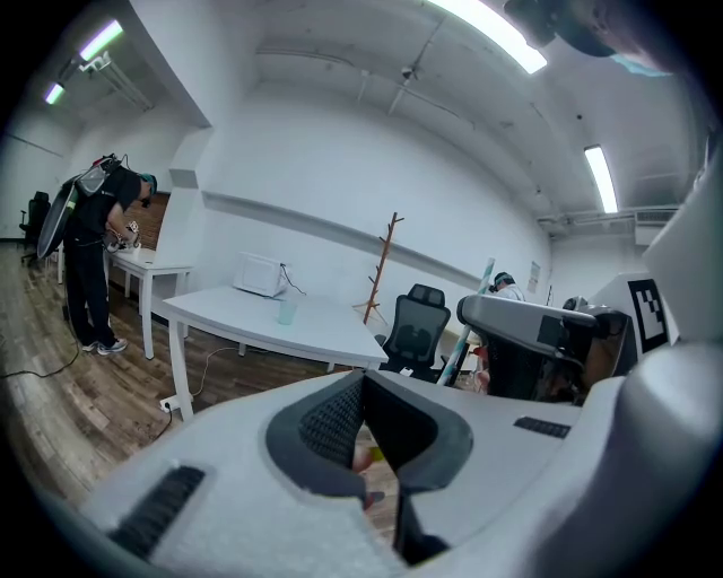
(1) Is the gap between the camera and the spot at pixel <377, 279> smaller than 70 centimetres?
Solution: No.
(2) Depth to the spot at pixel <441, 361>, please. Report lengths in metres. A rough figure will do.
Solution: 2.00
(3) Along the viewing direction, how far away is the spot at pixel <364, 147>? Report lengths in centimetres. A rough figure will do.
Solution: 151
